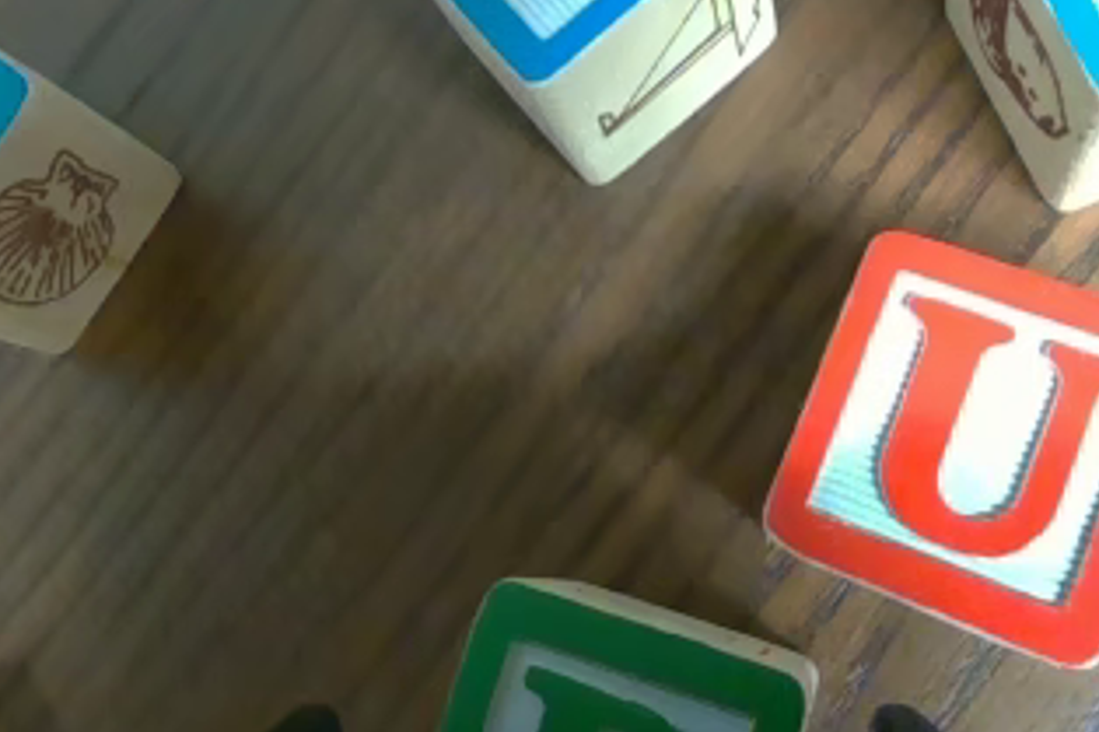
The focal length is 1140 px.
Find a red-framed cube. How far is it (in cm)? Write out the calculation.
Pixel: (1006, 401)
Edge pixels: (926, 606), (1053, 283)
Size in pixels = sqrt((1053 - 926)^2 + (606 - 283)^2) = 347 px
Physical size: about 3.0 cm
Depth = focal length * physical size / size in pixels = 1140 * 3.0 / 347 = 9.9 cm
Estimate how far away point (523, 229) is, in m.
0.142
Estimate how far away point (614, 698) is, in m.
0.098
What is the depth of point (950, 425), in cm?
9.7
